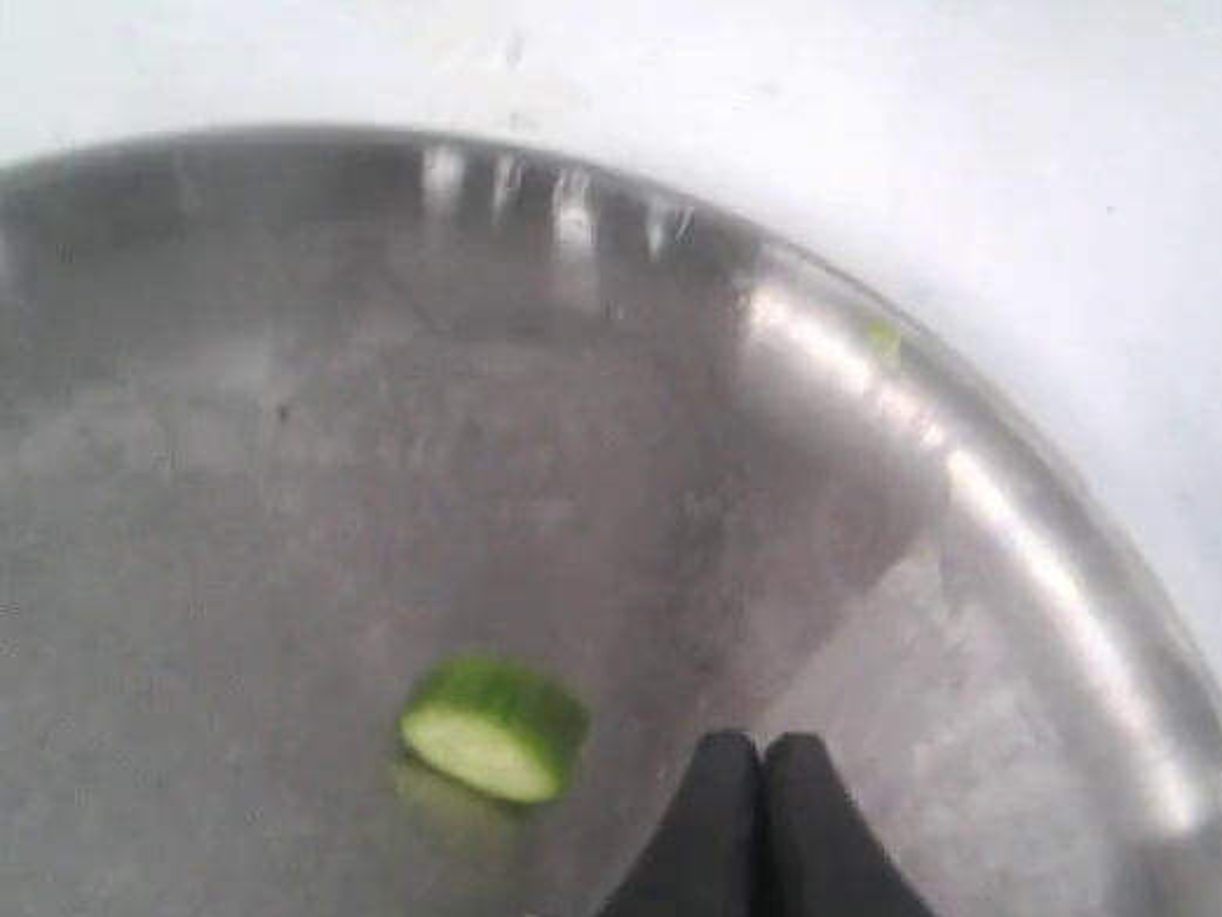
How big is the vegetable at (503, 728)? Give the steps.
Actual size: about 2.4 cm
Opposite edges: (415, 688), (573, 760)
Apparent size = sqrt((573 - 415)^2 + (760 - 688)^2) = 174 px
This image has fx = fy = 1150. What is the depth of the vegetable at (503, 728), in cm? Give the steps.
Depth = focal length * actual size / apparent size = 1150 * 2.4 / 174 = 15.9 cm
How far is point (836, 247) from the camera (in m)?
0.26
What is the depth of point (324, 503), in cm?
18.4
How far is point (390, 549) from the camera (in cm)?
18.6
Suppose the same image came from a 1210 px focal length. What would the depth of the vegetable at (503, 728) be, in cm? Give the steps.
Depth = focal length * actual size / apparent size = 1210 * 2.4 / 174 = 16.7 cm
